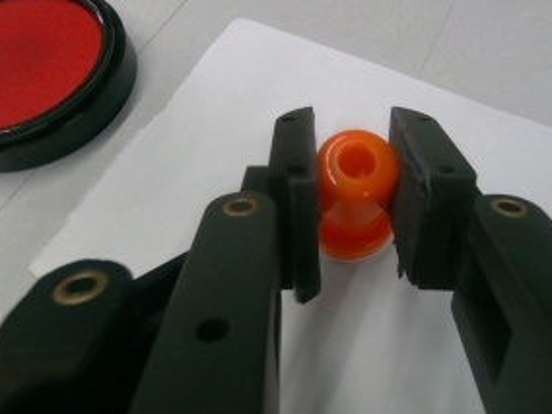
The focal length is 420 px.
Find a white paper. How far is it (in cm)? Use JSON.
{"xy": [376, 366], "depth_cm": 10.2}
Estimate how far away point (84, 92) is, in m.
0.122
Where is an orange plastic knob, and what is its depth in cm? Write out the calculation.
Location: (354, 156)
Edges: (357, 131), (357, 259)
Size in pixels = 259 − 131 = 128 px
True size ≈ 3.2 cm
Distance from the camera = focal length × true size ÷ size in pixels = 420 × 3.2 ÷ 128 = 10.5 cm
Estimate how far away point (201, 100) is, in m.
0.137
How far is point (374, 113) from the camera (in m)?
0.135
